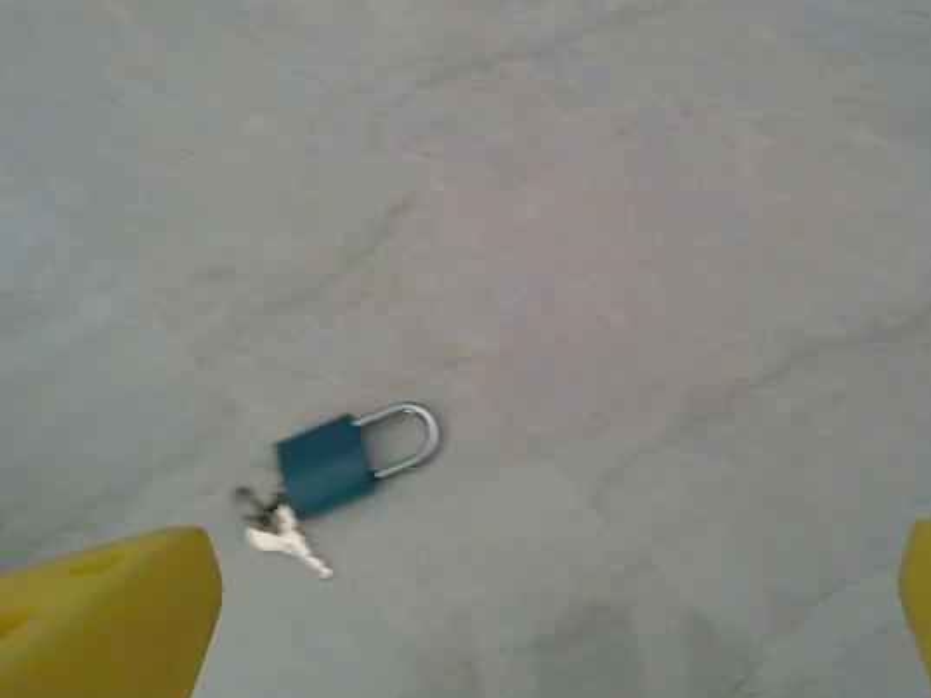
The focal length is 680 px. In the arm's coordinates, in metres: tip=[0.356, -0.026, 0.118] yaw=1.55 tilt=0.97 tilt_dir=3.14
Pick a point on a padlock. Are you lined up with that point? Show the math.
Padlock: at (330, 461)
Spot straight below the gripper: (567, 620)
Gap right in the image ≈ -0.069 m
Gap up in the image ≈ 0.044 m
Image right, in the arm's axes = (cos(yaw), sin(yaw)) = (cos(1.55), sin(1.55)) = (0.021, 1.000)
Image up, in the arm's axes = (-sin(yaw), cos(yaw)) = (-1.000, 0.021)
Move = gap right × image right + gap up × image up = -0.069 × (0.021, 1.000) + 0.044 × (-1.000, 0.021) = (-0.045, -0.068) m
Goal = tip + move = (0.356, -0.026) + (-0.045, -0.068) = (0.311, -0.094) m
Length of the move = √((-0.045)² + (-0.068)²) = 0.082 m
Lined up (within 0.02 m)? 0.082 ≥ 0.02, so no
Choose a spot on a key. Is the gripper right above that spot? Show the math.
Key: at (278, 534)
Spot straight below the gripper: (567, 620)
Gap right in the image ≈ -0.085 m
Gap up in the image ≈ 0.024 m
Image right, in the arm's axes = (cos(yaw), sin(yaw)) = (cos(1.55), sin(1.55)) = (0.021, 1.000)
Image up, in the arm's axes = (-sin(yaw), cos(yaw)) = (-1.000, 0.021)
Move = gap right × image right + gap up × image up = -0.085 × (0.021, 1.000) + 0.024 × (-1.000, 0.021) = (-0.026, -0.084) m
Goal = tip + move = (0.356, -0.026) + (-0.026, -0.084) = (0.330, -0.110) m
Length of the move = √((-0.026)² + (-0.084)²) = 0.088 m
Lined up (within 0.02 m)? 0.088 ≥ 0.02, so no
